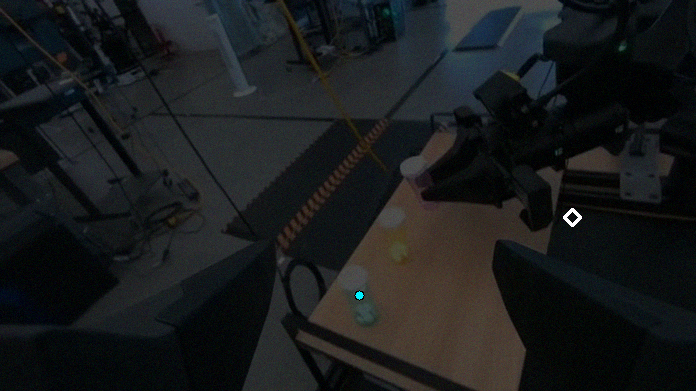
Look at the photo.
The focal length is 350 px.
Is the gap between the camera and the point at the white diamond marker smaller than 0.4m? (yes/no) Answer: no
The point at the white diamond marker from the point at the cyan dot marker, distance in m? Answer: 0.438
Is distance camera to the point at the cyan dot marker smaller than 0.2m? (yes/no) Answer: no
